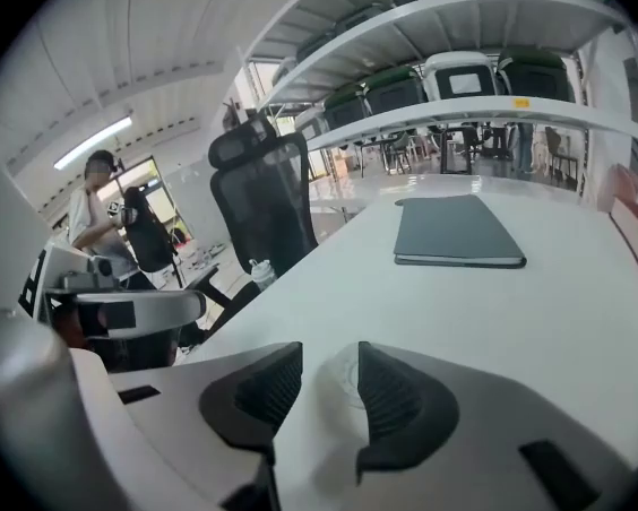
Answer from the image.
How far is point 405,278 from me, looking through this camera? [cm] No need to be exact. 18 centimeters
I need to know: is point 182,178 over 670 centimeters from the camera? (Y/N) N
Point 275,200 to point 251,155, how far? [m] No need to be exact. 0.23 meters
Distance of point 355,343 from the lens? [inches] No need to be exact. 5 inches
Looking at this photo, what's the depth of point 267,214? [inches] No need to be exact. 29 inches
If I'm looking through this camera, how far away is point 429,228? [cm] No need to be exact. 22 centimeters
